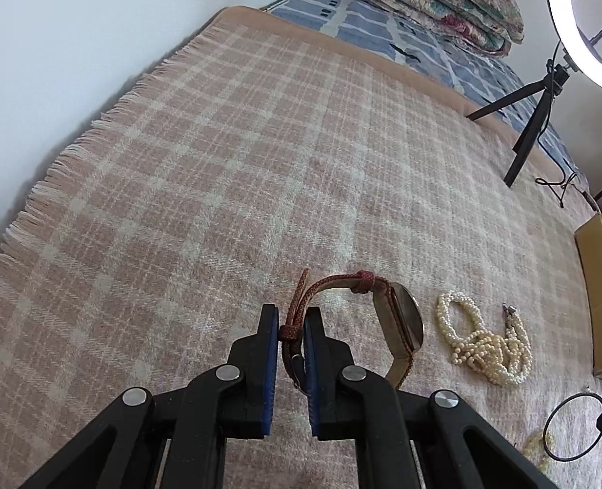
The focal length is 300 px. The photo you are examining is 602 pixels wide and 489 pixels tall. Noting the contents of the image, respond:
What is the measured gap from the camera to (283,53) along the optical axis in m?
0.339

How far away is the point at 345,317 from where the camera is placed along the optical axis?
188 mm

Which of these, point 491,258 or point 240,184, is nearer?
point 240,184

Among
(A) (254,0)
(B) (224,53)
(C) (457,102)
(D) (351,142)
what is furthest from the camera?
(A) (254,0)

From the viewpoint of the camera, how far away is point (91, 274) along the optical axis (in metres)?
0.154

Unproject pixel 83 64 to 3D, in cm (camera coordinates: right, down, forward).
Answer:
(-18.5, -15.4, 17.2)

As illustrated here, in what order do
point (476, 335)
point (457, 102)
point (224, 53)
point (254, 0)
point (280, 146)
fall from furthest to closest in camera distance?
point (254, 0) → point (457, 102) → point (224, 53) → point (280, 146) → point (476, 335)

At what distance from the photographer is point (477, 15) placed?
2.220 feet

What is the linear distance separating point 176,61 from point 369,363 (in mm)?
354

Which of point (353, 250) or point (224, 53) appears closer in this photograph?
point (353, 250)

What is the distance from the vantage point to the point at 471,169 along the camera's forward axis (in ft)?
1.064

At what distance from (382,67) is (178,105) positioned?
32.2cm

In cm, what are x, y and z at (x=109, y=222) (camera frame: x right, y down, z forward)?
(-12.9, -1.5, 17.2)

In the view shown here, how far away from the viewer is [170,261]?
174mm

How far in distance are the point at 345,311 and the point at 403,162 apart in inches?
6.83

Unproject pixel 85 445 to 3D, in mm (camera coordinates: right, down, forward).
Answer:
(-48, 47, 44)

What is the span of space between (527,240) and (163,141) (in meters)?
0.401

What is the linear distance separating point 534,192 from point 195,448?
51.5 cm

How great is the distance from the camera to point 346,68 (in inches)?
14.17

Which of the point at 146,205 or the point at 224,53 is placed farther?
the point at 224,53

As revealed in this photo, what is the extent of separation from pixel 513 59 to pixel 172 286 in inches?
72.57

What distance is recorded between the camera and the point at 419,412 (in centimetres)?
6.7

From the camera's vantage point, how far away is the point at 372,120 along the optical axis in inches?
12.06
